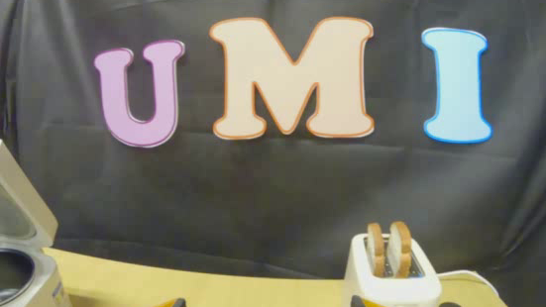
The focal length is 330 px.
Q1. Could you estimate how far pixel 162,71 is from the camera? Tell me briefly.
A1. Depth: 728 millimeters.

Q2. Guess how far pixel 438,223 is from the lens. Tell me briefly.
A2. Somewhere near 685 millimeters.

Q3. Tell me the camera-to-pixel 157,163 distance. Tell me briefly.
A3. 778 millimeters from the camera.

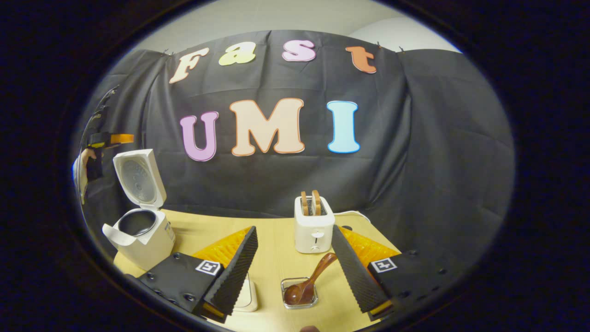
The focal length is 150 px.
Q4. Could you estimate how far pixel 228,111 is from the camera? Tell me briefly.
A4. Depth: 662 millimeters.

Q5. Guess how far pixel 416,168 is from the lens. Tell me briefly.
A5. Somewhere near 654 millimeters.

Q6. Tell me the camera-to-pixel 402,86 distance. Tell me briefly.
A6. 656 millimeters from the camera.

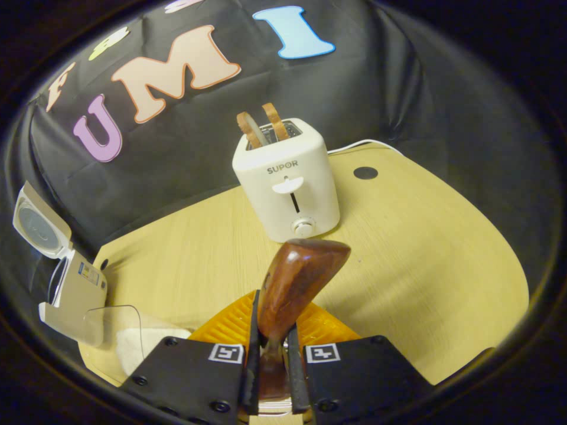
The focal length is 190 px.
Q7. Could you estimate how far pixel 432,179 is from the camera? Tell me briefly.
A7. Depth: 320 millimeters.

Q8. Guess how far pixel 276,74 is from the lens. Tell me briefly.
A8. Somewhere near 402 millimeters.

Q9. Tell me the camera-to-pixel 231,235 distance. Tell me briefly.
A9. 370 millimeters from the camera.

